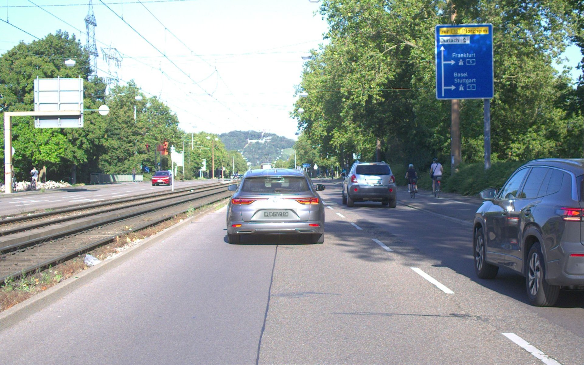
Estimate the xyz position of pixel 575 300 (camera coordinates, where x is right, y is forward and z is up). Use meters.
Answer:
(2.80, 10.21, -1.18)

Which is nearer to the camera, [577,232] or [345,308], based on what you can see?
[577,232]

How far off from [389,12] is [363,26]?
1.68 m

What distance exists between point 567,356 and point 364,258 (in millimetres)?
8631

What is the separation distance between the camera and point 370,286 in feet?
43.0

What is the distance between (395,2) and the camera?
5824 centimetres

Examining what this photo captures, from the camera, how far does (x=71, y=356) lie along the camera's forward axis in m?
8.16

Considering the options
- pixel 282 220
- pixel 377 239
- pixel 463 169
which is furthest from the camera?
pixel 463 169

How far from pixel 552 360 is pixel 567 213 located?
2.76m

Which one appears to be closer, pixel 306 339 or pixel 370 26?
pixel 306 339

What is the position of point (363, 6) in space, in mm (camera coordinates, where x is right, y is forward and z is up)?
(3970, 55959, 9202)

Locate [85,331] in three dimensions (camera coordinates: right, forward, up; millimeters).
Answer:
(-1849, 9425, -1369)

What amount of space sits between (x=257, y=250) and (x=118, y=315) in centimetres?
780

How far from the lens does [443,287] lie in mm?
13220

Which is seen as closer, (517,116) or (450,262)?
(450,262)

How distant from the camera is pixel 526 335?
31.3 feet

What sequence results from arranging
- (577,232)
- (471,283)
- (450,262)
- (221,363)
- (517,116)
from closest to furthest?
(221,363) → (577,232) → (471,283) → (450,262) → (517,116)

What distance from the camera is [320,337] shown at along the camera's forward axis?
9.22 metres

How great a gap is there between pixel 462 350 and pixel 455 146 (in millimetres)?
59443

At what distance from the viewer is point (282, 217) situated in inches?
729

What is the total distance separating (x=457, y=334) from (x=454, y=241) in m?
11.8

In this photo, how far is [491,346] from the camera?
353 inches

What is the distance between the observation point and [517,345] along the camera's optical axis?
8878mm
